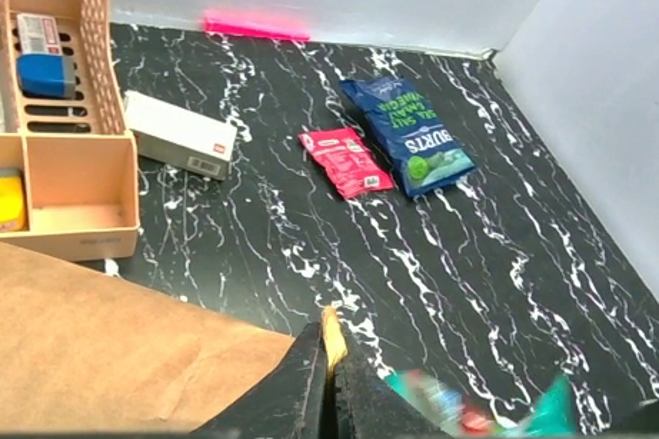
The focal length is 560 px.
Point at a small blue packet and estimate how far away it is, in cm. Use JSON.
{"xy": [428, 159], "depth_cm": 72.5}
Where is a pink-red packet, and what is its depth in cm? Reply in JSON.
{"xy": [349, 165], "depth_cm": 68.5}
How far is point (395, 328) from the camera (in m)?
0.582
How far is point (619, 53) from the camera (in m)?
0.857
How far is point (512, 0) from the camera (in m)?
0.952
